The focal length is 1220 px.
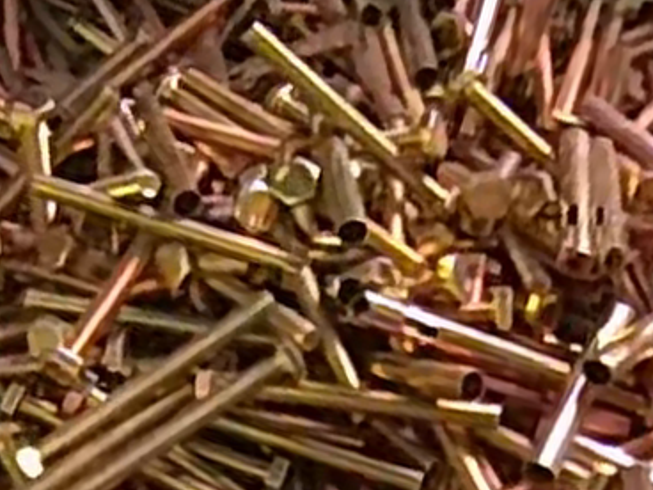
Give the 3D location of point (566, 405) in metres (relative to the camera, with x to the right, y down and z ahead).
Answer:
(0.084, 0.057, 0.439)

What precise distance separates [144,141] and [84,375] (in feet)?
0.369

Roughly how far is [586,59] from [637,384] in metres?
0.170

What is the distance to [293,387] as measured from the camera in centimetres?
43.1

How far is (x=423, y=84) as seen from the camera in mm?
561

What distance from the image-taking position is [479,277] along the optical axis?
47.4 centimetres

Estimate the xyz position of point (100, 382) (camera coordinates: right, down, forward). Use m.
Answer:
(-0.081, 0.049, 0.433)

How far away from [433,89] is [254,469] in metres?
0.215

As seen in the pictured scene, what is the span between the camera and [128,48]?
56.2 cm

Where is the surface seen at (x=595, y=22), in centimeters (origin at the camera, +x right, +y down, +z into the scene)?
(12.5, -10.4, 60.1)

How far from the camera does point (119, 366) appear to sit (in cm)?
43.4

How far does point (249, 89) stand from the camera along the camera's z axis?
22.07 inches

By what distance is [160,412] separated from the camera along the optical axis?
0.426 metres

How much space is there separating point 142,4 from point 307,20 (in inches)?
3.74

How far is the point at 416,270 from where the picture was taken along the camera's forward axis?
45.3 cm

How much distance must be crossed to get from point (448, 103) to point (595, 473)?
201mm

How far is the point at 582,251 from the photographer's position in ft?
1.501
